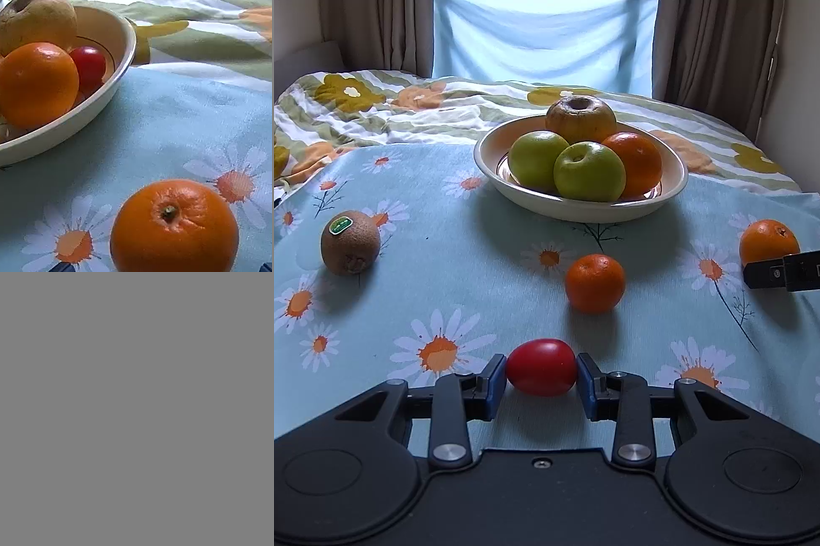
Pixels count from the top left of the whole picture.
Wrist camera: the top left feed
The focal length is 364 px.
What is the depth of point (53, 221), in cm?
20.1
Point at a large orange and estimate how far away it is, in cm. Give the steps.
Position in the image: (174, 240)
Endpoints: (110, 241), (238, 241)
Apparent span = 238 - 110 = 128 px
Actual span ≈ 5.4 cm
Depth = focal length * actual span / apparent span = 364 * 5.4 / 128 = 15.4 cm
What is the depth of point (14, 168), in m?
0.229
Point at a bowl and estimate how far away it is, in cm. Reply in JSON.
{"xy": [111, 44], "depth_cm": 27.6}
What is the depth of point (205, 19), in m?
0.682
